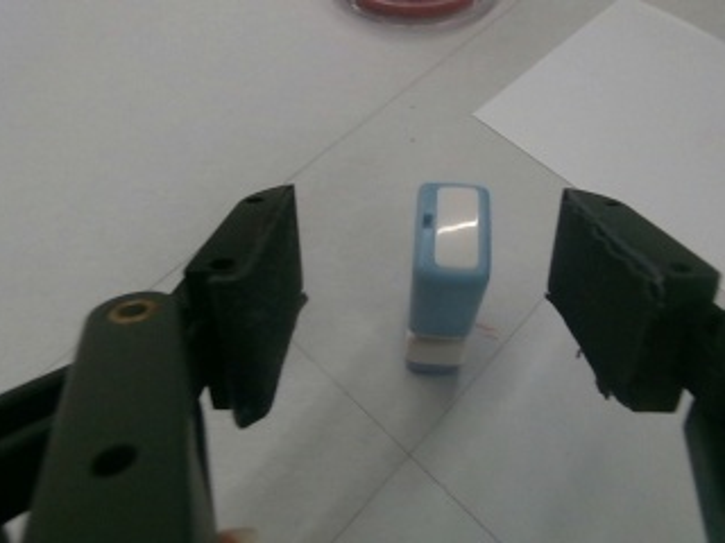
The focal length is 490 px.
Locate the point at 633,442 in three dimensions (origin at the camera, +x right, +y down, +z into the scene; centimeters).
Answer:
(7.4, 4.7, 12.8)

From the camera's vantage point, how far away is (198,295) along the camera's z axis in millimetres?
79

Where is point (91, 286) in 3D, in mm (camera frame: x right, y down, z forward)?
(-84, 5, 158)

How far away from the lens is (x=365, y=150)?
0.179 metres

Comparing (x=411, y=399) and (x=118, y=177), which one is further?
(x=118, y=177)

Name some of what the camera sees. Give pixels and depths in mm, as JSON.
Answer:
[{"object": "tabletop", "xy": [84, 136], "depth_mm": 187}, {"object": "small blue stamp", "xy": [451, 265], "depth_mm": 90}]

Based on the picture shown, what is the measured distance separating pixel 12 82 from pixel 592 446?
0.245 m

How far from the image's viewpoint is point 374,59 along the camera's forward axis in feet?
0.657

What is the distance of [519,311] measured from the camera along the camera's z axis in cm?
14.7

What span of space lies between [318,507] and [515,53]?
7.22 inches

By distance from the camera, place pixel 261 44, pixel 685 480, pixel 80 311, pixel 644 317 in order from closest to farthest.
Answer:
pixel 644 317
pixel 685 480
pixel 80 311
pixel 261 44

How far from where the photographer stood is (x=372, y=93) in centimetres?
19.1

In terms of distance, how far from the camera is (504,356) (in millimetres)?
141

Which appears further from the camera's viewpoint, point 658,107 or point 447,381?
point 658,107

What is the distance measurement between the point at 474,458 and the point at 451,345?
33mm

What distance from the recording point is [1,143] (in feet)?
0.613

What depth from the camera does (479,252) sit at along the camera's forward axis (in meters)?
0.091

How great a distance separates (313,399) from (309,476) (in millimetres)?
20
